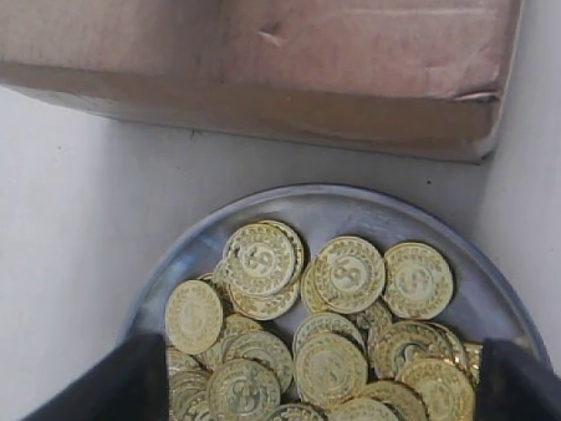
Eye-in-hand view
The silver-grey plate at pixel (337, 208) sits 27 cm from the camera.
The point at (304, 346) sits 27 cm from the camera.
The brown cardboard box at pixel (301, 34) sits 18 cm from the camera.
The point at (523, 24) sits 26 cm from the camera.
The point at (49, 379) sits 33 cm from the camera.
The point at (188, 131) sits 32 cm from the camera.
